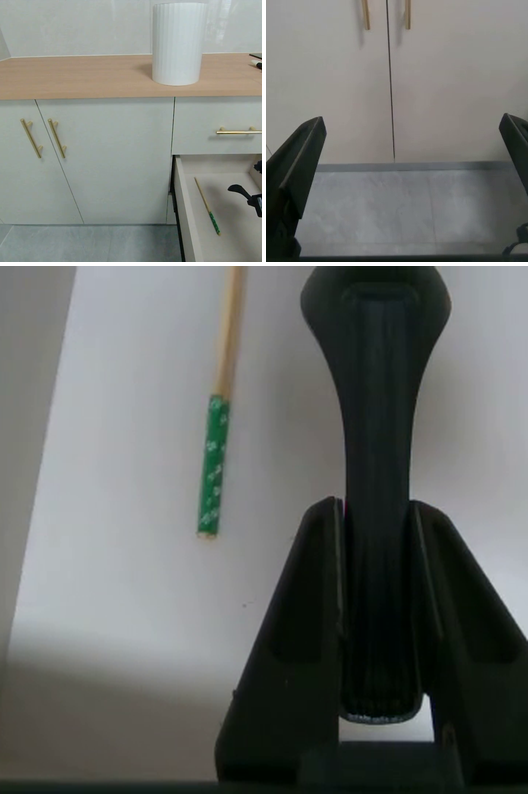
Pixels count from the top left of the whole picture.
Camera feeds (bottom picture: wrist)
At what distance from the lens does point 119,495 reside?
297mm

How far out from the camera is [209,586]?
29.6 centimetres

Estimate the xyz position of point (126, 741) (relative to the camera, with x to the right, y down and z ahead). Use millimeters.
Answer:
(-84, 134, 318)

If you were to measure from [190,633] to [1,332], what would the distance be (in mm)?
181

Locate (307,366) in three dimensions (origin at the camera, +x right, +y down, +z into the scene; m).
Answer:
(0.024, -0.090, 0.262)

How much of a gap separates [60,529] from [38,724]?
128 mm

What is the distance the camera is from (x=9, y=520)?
278 mm

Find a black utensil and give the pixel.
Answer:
[371, 384]

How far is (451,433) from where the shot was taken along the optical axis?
0.261 m

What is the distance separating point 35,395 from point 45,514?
6.7cm

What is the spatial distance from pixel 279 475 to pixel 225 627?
0.098 metres

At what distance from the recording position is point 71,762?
32.8 centimetres

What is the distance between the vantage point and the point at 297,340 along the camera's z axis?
0.859 feet

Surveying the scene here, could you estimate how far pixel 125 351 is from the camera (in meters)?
0.281

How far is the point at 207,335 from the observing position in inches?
10.71
